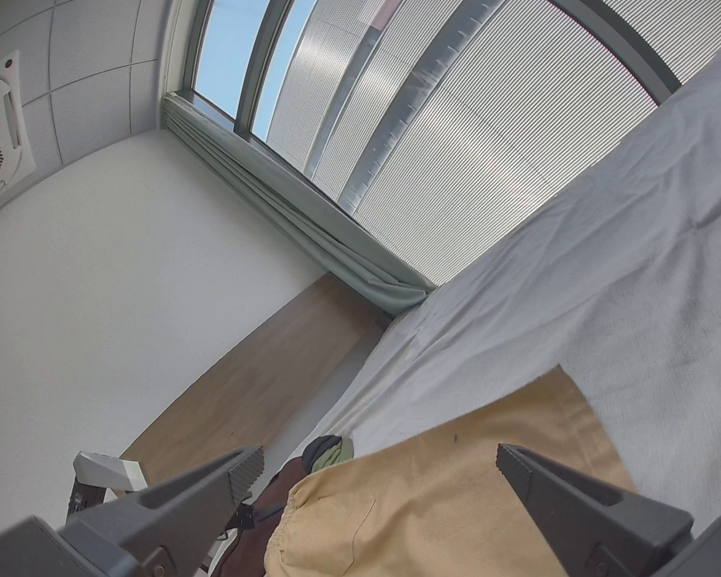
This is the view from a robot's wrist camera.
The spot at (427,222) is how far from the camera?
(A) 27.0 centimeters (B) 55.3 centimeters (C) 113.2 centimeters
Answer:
C
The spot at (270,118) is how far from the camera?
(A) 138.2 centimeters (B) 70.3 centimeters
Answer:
A
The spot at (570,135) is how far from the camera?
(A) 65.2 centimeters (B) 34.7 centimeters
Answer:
A
